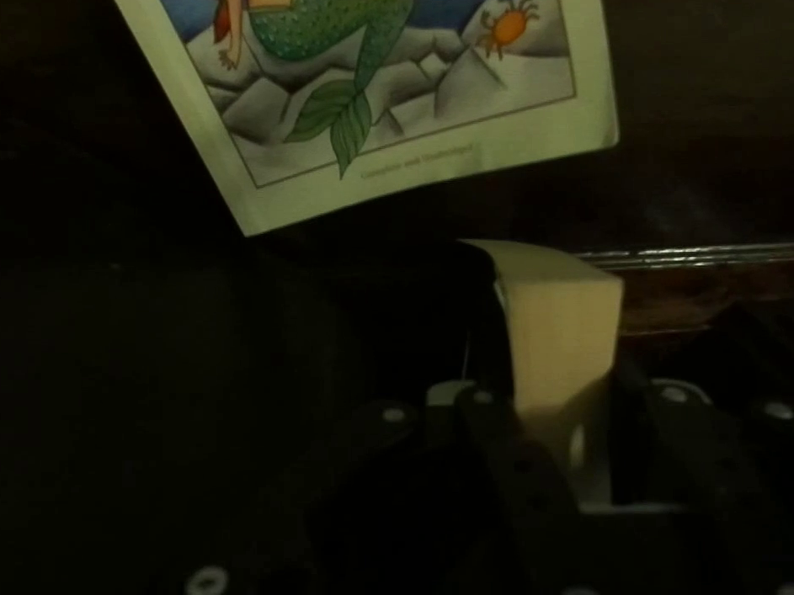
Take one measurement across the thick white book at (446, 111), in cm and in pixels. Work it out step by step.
Physical size: about 12.9 cm
Endpoints: (177, 111), (615, 111)
Size in pixels = 615 - 177 = 438 px
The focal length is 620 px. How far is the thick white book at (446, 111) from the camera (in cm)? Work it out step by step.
Depth = focal length * physical size / size in pixels = 620 * 12.9 / 438 = 18.3 cm
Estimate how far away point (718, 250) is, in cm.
24.8
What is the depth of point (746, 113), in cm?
22.3
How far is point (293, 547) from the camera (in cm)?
8.6
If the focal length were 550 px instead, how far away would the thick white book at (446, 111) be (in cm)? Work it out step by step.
Depth = focal length * physical size / size in pixels = 550 * 12.9 / 438 = 16.2 cm
